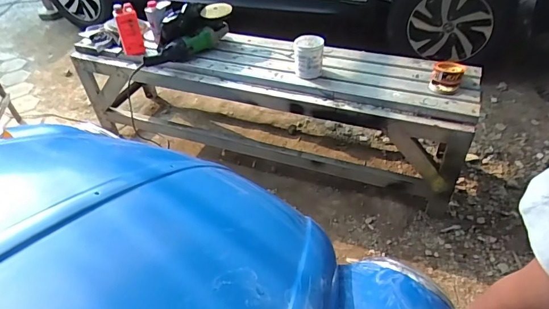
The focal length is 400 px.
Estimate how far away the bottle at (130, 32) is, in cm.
174.9
